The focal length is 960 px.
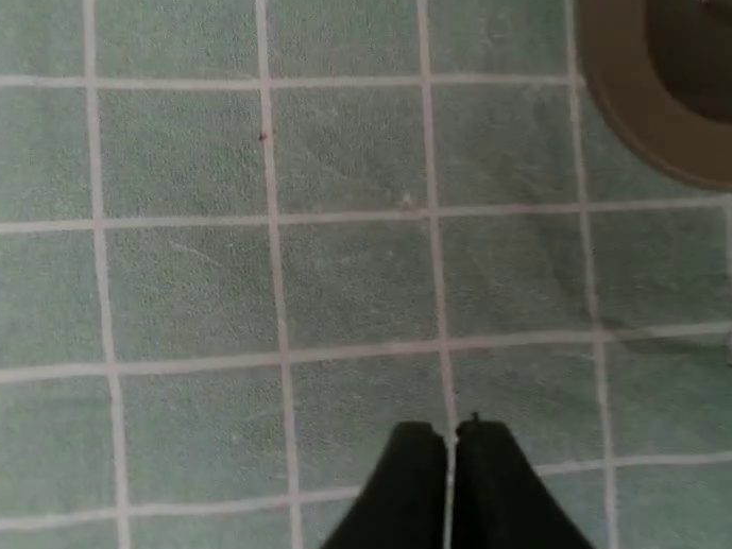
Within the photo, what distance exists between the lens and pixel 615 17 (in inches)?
8.13

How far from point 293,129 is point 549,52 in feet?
0.277

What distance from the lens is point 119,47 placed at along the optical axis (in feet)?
0.932

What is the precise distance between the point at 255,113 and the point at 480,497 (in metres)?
0.209

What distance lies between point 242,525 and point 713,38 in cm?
20.9

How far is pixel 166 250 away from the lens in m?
0.281

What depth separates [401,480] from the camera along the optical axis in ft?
0.322

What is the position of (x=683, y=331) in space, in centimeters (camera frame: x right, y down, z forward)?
(10.0, 1.8, 29.7)

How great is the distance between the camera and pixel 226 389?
0.919 ft

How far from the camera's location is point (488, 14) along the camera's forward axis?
0.976ft

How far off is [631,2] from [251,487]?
0.168 meters

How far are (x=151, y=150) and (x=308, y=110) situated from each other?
47 mm

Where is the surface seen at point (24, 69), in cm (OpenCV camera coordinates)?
(-9.7, -5.9, 28.0)

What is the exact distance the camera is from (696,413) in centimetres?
29.5

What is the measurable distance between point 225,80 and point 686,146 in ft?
0.460

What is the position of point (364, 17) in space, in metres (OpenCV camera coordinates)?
(0.000, -0.079, 0.293)

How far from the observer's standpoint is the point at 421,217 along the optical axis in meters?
0.290

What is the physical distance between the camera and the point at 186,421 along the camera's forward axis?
278 millimetres
